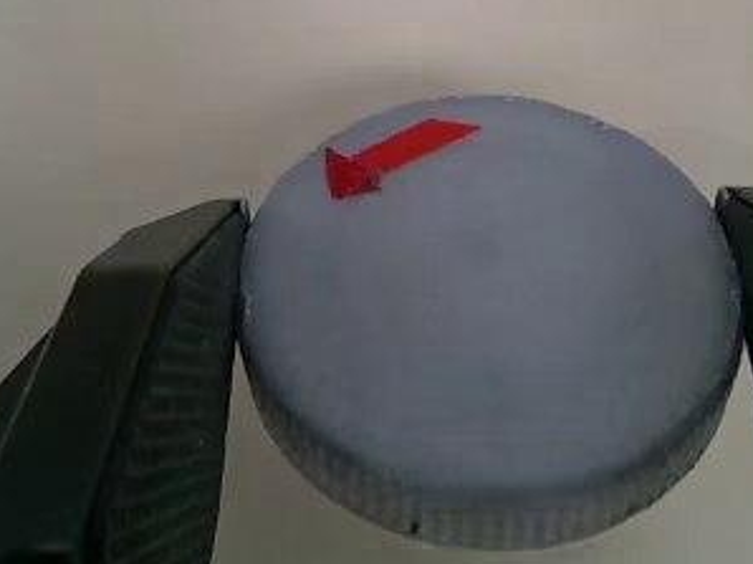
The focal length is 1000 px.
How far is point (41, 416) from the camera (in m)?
0.064
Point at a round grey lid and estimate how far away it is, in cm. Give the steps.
Pixel: (493, 317)
Edge pixels: (243, 323), (739, 323)
Size in the image = 739 − 243 = 496 px
Actual size ≈ 4.5 cm
Depth = focal length × actual size / size in the image = 1000 × 4.5 / 496 = 9.1 cm
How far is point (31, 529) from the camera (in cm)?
5.8
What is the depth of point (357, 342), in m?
0.085
